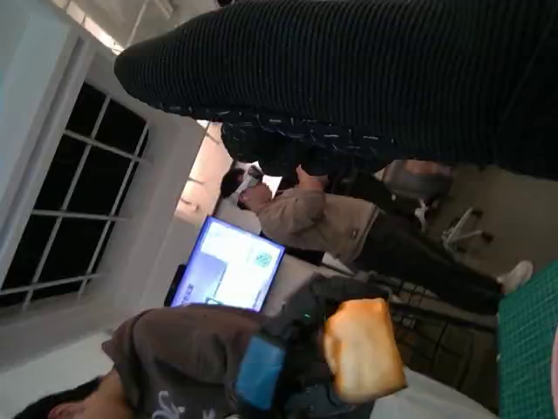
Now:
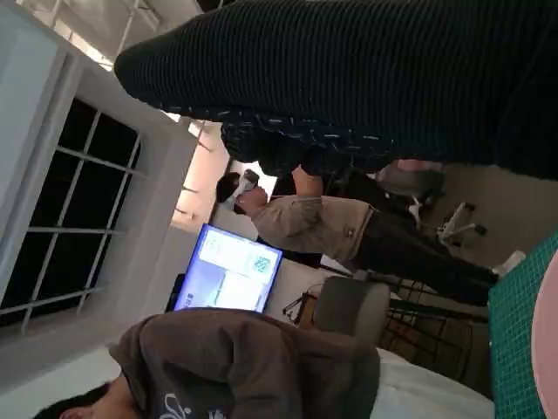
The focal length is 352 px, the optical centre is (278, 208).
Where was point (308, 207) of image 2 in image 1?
[311, 204]
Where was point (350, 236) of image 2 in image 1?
[353, 237]
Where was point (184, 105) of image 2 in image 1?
on the gripper
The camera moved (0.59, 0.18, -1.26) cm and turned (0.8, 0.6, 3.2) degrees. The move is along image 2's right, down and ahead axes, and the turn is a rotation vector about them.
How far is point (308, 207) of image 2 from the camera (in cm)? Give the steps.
In image 1: (311, 204)
Lens distortion: small
Without the rotation = (311, 204) rotated by (-0.8, -0.6, -3.2) degrees = (307, 207)
Disparity in x = 307 - 308 = -1 px, too small to triangulate
Depth ≈ 131.4 cm
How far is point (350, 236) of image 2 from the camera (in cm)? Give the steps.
In image 1: (353, 237)
Lens distortion: small
Without the rotation = (353, 237) rotated by (-0.8, -0.6, -3.2) degrees = (351, 238)
Disparity in y = 238 - 236 = 2 px, too small to triangulate
Depth ≈ 139.5 cm
